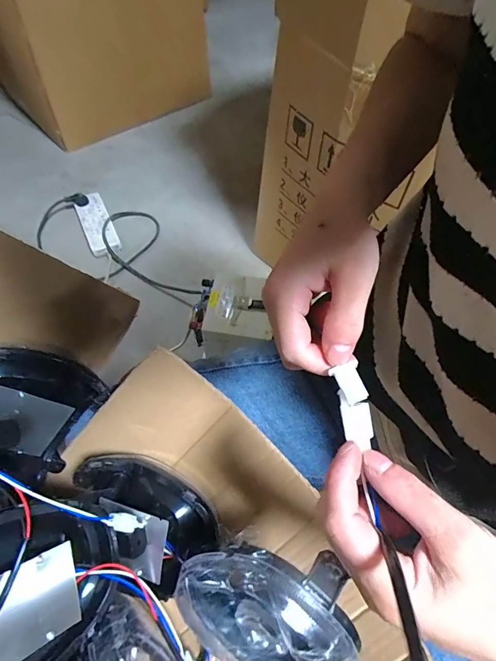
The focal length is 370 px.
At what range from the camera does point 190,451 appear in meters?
0.373

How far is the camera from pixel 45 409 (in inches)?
13.53

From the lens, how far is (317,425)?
0.378 metres

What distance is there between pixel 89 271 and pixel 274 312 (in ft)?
2.768

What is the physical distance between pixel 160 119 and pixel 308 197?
34.80 inches

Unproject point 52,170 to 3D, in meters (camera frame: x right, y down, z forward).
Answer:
(-0.617, -0.505, 1.180)

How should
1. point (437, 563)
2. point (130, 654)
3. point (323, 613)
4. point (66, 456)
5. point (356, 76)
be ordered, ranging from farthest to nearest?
point (356, 76) > point (66, 456) > point (130, 654) > point (323, 613) > point (437, 563)

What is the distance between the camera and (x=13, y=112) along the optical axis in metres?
1.258

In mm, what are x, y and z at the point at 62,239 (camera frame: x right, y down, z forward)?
(-481, -236, 965)

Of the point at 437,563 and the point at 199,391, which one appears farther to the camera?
the point at 199,391

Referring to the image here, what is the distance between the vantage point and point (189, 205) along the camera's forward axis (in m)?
1.083

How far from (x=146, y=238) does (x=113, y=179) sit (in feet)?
0.864

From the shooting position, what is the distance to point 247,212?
108.0cm

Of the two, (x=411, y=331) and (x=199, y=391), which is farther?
(x=199, y=391)

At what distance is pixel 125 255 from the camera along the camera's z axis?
3.126 ft

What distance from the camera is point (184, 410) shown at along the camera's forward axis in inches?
14.15

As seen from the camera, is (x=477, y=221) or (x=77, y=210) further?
(x=77, y=210)

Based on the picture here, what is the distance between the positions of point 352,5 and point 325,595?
0.797 meters

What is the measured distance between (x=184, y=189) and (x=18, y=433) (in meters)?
0.936

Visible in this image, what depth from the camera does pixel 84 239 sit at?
0.965 m

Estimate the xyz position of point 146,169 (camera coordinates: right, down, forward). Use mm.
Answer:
(-304, -485, 1122)

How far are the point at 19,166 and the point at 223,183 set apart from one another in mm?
665

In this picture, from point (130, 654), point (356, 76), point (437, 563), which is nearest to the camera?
point (437, 563)
